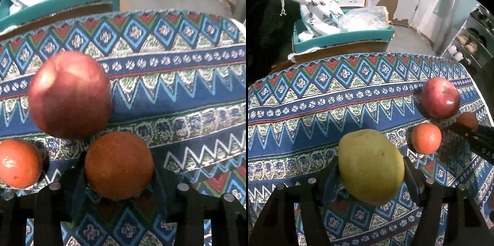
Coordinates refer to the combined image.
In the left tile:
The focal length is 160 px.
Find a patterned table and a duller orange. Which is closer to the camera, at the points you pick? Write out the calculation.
Patterned table: at (203, 109), depth: about 15.1 cm
Duller orange: at (119, 165), depth: about 8.7 cm
Comparison: 8.7 < 15.1
Closer to the camera: duller orange
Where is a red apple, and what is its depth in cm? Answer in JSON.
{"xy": [70, 93], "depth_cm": 9.8}
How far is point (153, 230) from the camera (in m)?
0.11
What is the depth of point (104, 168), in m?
0.09
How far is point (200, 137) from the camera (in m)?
0.14
